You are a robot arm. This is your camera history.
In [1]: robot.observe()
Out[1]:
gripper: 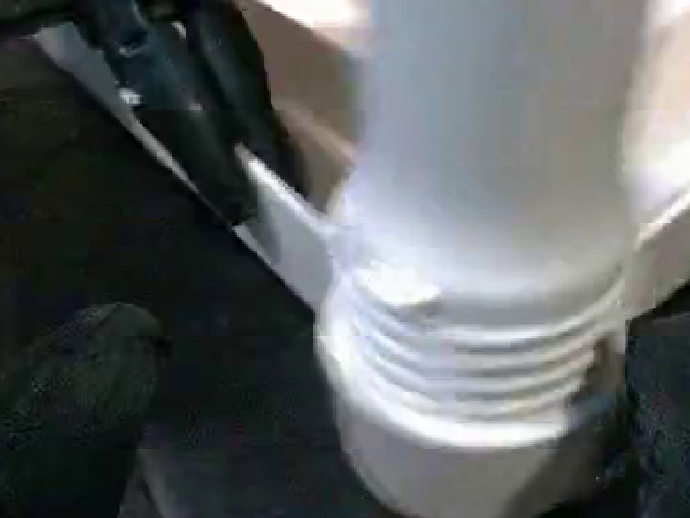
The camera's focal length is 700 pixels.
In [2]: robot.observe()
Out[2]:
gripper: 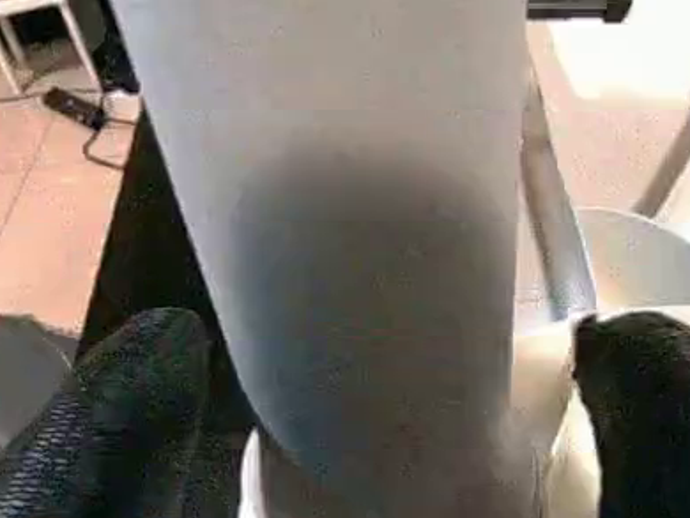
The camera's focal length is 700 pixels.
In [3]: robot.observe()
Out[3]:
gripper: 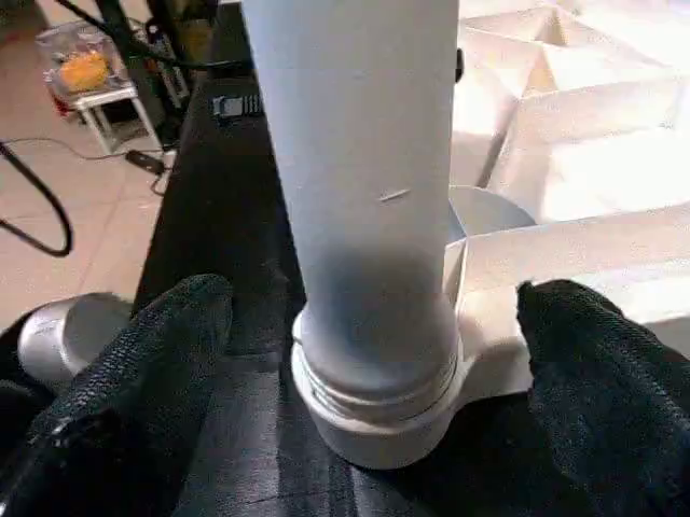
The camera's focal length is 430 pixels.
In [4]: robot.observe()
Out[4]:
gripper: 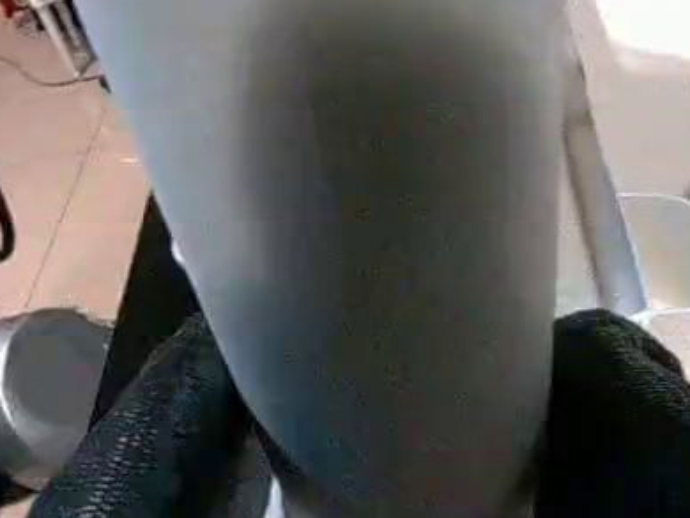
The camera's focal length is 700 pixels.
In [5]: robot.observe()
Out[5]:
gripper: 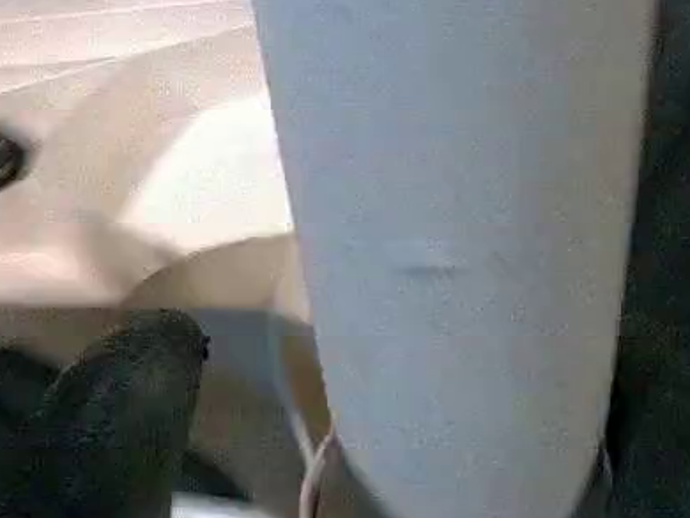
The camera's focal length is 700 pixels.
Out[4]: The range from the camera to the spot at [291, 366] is 75 millimeters.
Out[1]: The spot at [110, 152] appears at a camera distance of 298 millimeters.
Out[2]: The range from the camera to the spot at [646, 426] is 81 millimeters.
